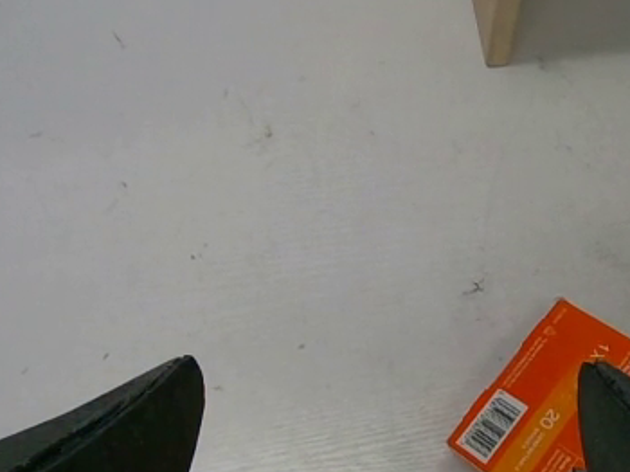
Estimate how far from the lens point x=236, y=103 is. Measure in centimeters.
Estimated at 48.7 centimeters.
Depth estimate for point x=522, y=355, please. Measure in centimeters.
Close to 34.7 centimeters.
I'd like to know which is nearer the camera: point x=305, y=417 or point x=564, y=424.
Closer: point x=564, y=424
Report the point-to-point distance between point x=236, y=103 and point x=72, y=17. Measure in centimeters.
Straight line: 14.2 centimeters.
